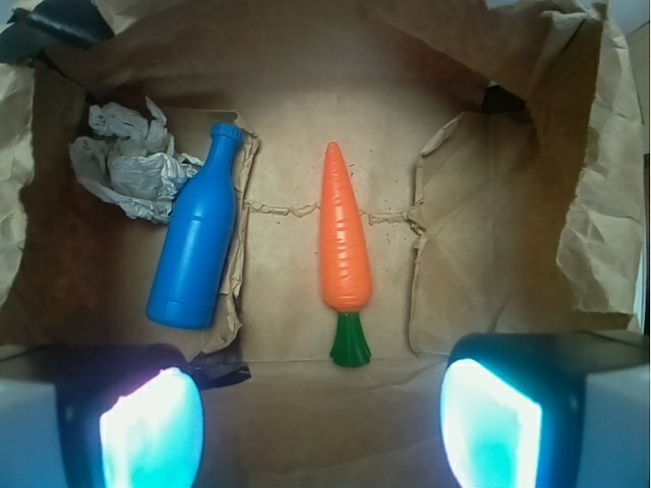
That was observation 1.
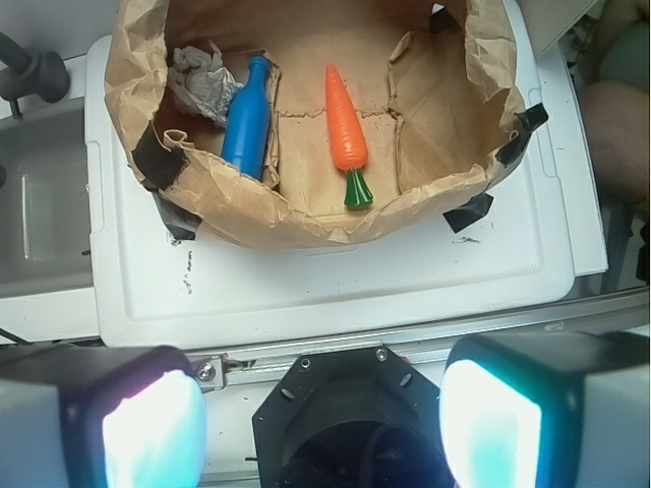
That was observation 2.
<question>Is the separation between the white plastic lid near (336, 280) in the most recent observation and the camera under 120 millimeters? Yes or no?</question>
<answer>No</answer>
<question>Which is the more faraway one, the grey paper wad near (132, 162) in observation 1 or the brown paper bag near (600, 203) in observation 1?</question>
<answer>The grey paper wad</answer>
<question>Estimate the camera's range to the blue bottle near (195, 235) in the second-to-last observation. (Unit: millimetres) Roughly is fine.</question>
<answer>Approx. 173 millimeters</answer>
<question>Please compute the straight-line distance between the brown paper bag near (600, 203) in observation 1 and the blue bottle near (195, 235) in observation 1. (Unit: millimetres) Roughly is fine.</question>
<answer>Approx. 172 millimeters</answer>
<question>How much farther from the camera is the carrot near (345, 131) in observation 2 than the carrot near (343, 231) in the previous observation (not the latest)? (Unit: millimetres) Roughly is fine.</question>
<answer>87 millimeters</answer>
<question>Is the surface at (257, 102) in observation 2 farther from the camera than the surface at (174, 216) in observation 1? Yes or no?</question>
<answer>Yes</answer>
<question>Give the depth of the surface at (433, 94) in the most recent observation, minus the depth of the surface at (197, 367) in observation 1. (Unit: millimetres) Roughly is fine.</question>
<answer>105 millimeters</answer>
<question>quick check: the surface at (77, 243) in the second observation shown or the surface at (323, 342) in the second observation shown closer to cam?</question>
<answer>The surface at (323, 342) in the second observation shown</answer>
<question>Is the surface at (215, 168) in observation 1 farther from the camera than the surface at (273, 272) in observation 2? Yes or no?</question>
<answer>No</answer>
